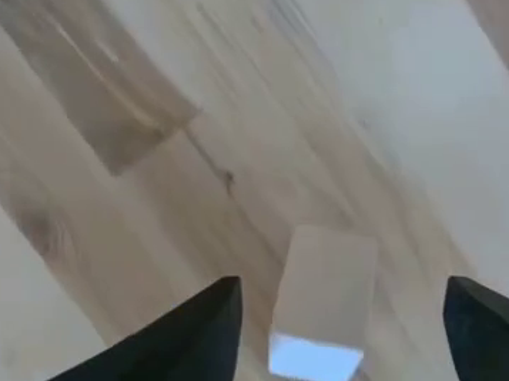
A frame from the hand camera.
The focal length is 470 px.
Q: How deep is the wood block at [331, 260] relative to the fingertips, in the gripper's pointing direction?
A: 34 mm.
